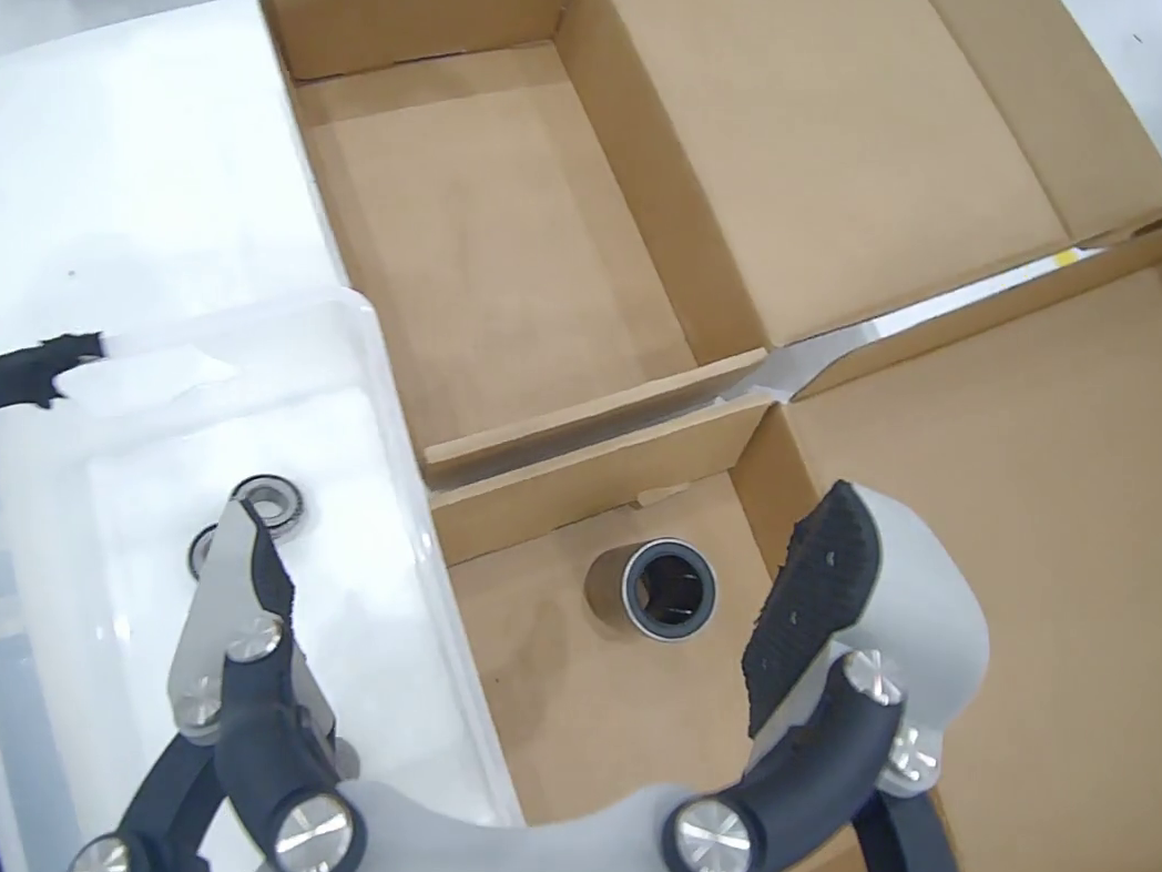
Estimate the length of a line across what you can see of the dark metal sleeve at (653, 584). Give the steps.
Real size ≈ 4.7 cm
Endpoints: (637, 631), (669, 538)
Size in pixels = √((669 - 637)² + (631 - 538)²) = 98 px
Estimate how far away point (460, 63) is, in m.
0.37
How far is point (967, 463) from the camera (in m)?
0.25
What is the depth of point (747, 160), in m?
0.31
